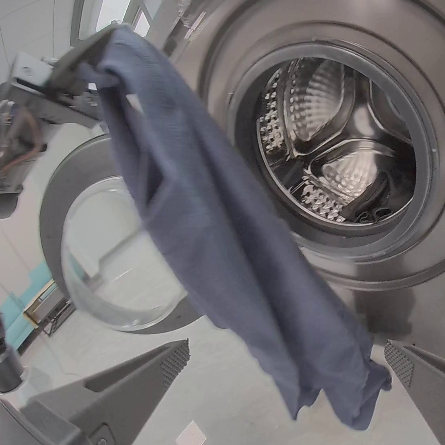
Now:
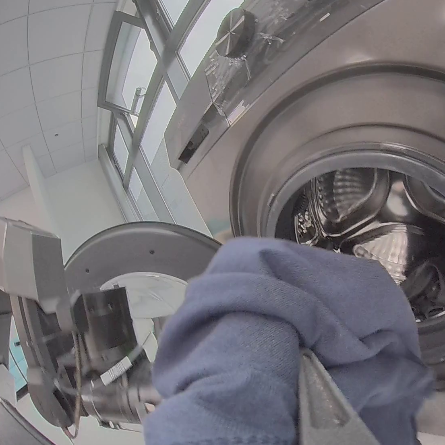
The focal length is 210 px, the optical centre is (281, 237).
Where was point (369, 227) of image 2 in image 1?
[336, 145]
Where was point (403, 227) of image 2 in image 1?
[368, 145]
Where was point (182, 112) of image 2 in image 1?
[154, 31]
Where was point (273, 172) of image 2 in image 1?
[231, 74]
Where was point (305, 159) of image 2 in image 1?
[257, 58]
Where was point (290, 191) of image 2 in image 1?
[244, 88]
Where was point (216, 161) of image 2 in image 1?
[183, 70]
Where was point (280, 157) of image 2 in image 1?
[237, 59]
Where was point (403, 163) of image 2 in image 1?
[335, 53]
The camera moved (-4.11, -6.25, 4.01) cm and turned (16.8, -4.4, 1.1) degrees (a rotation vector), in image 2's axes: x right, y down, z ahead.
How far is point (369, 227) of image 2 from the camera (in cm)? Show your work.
In image 1: (336, 145)
Lens distortion: too large to triangulate
Depth by eye ≈ 52.0 cm
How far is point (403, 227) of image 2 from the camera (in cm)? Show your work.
In image 1: (368, 145)
Lens distortion: too large to triangulate
Depth by eye ≈ 45.9 cm
